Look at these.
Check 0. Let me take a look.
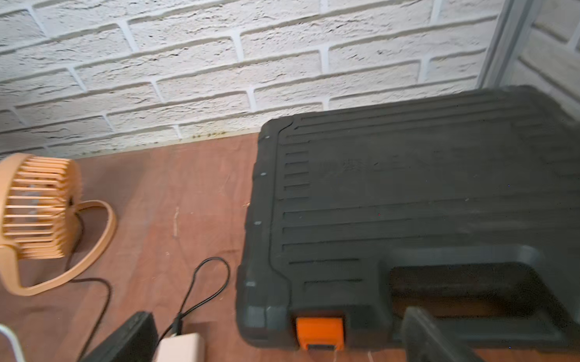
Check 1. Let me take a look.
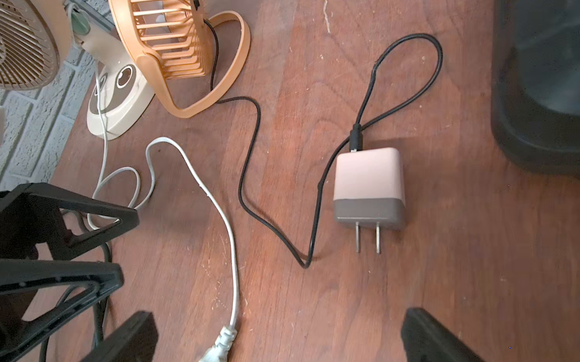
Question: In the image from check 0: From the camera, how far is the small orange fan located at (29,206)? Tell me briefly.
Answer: Depth: 31.6 centimeters.

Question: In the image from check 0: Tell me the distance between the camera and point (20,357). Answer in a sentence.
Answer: It's 29.8 centimeters away.

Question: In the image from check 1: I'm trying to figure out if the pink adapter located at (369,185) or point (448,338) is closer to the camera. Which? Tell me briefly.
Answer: Going with point (448,338).

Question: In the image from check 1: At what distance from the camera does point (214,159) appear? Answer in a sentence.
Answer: I'd estimate 28.4 centimeters.

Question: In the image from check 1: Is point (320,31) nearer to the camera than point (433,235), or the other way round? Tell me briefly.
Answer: Point (433,235), it seems.

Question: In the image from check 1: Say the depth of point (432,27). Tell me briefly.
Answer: Depth: 19.7 centimeters.

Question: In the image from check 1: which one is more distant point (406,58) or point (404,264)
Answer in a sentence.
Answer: Point (406,58) sits farther back.

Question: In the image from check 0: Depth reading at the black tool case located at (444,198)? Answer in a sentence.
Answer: It's about 25.5 centimeters away.

